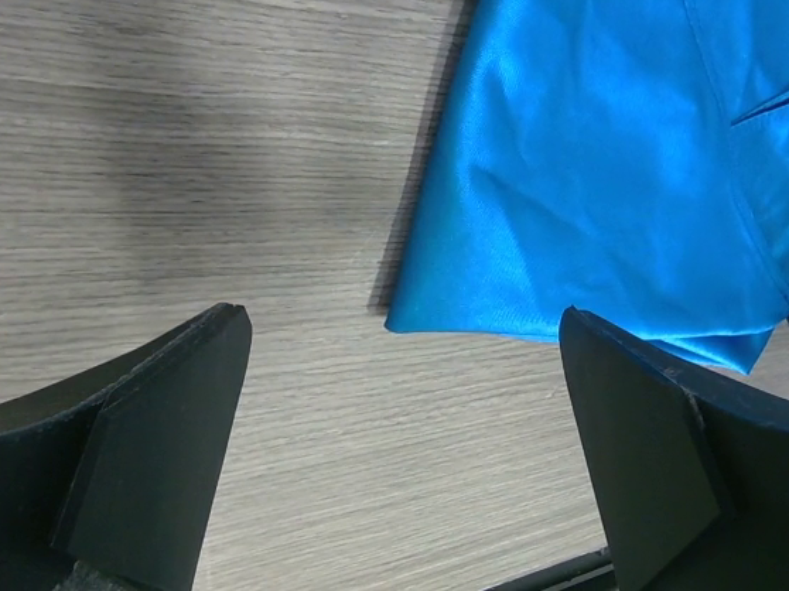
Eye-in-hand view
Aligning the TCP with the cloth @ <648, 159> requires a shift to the right.
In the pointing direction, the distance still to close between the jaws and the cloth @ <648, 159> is 9.1cm.
